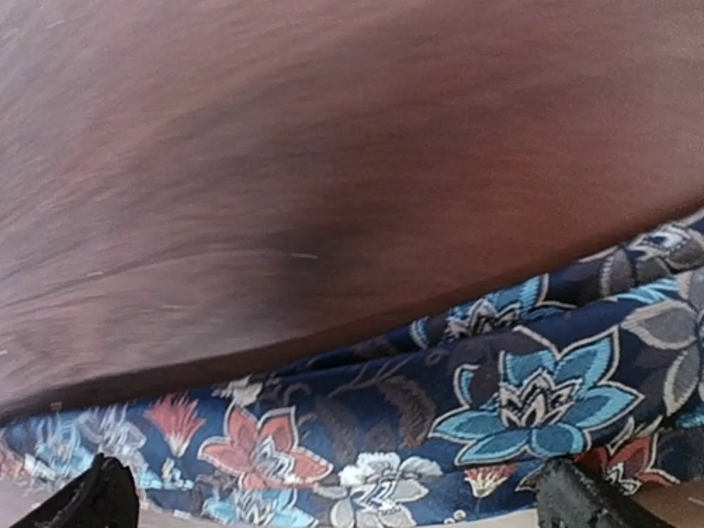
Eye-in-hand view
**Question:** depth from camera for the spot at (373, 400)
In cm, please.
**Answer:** Close to 10.2 cm.

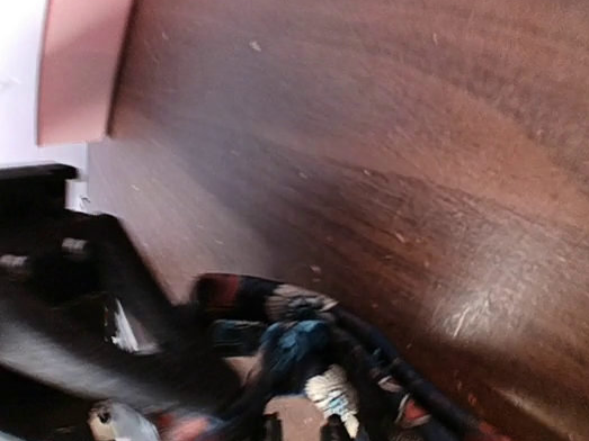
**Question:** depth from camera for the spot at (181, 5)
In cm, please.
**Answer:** Close to 20.1 cm.

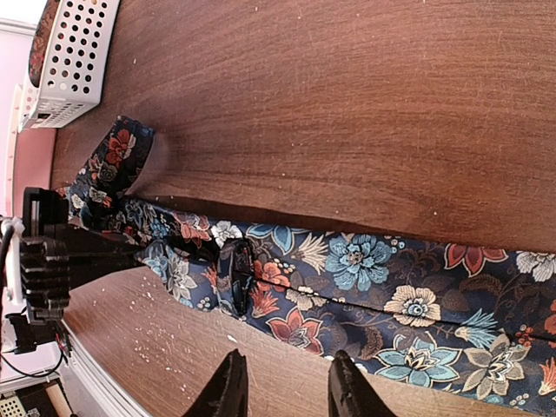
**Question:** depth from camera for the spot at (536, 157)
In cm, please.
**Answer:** Close to 9.0 cm.

